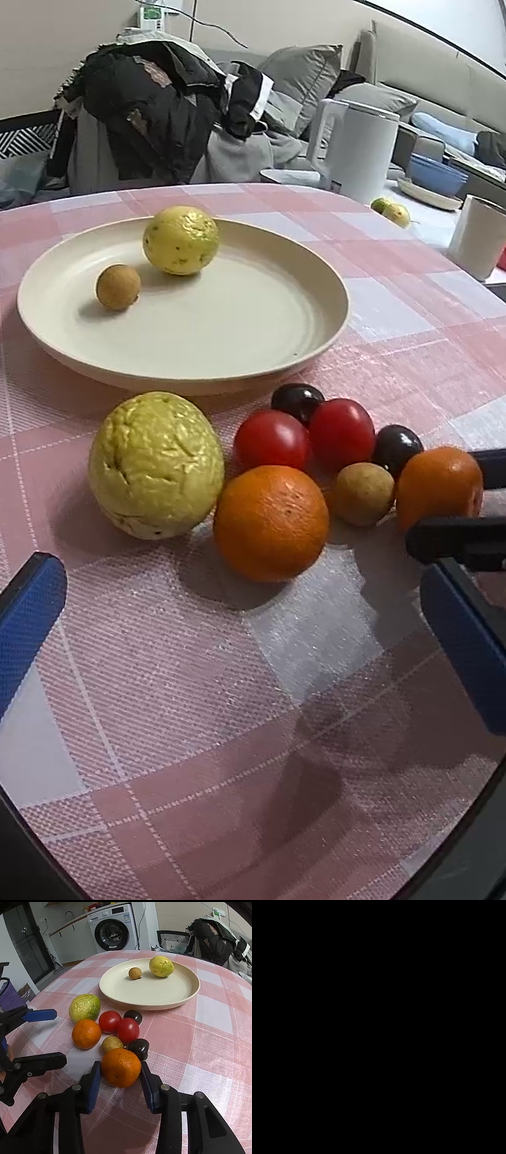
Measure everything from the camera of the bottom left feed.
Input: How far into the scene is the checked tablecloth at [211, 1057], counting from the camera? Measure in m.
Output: 0.122 m
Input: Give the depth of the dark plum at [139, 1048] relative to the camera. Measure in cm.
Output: 12.4 cm
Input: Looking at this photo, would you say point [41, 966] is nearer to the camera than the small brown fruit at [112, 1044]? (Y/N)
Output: N
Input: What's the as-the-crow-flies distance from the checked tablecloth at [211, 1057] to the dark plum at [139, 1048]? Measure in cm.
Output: 10.0 cm
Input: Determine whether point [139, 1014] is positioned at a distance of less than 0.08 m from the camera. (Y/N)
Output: N
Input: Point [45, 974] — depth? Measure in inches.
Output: 69.2 in
